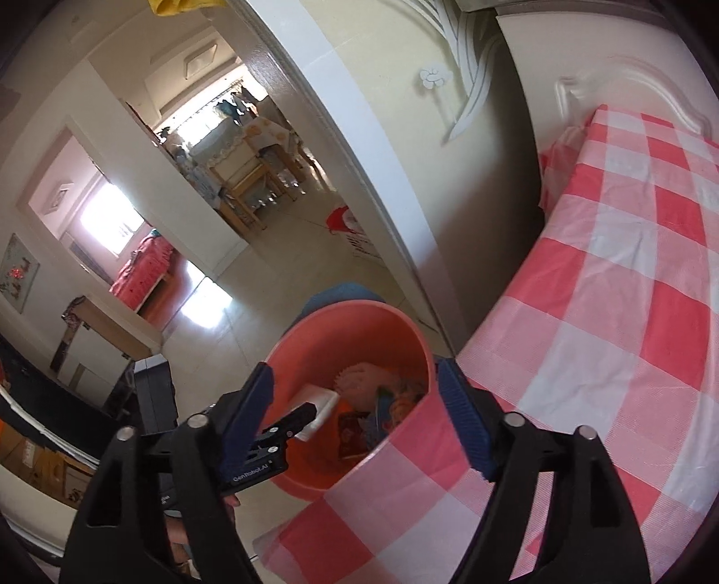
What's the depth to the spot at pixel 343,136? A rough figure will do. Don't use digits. Twenty-five centimetres
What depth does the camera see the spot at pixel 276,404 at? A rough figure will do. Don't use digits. Thirty-two centimetres
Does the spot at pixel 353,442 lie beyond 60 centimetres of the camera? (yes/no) No
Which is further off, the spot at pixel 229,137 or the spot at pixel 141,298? The spot at pixel 141,298
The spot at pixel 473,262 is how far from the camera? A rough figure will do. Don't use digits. Fifty-four centimetres
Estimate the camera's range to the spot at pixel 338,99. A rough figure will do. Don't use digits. Twenty-three centimetres
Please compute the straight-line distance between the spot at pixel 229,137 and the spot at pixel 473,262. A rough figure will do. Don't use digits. One hundred eighty-eight centimetres
